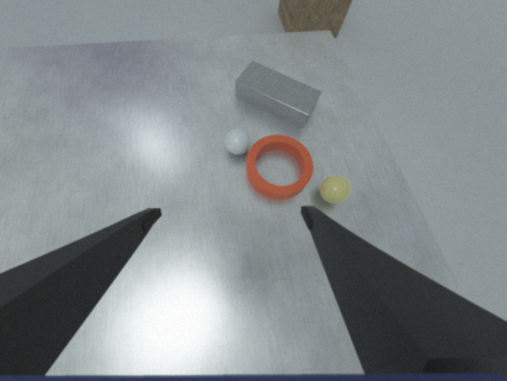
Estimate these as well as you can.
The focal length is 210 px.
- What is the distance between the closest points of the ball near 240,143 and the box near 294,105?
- 8cm.
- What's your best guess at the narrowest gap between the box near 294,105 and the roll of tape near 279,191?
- 5cm.
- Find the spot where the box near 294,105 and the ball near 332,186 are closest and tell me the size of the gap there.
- 11cm.
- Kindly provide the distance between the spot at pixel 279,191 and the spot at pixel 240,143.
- 9cm.
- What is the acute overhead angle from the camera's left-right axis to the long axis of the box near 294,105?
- 29°.
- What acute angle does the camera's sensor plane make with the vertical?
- 68°.
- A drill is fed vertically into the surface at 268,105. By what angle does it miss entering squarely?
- 90°.
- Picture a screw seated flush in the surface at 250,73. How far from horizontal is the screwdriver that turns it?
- 90°.
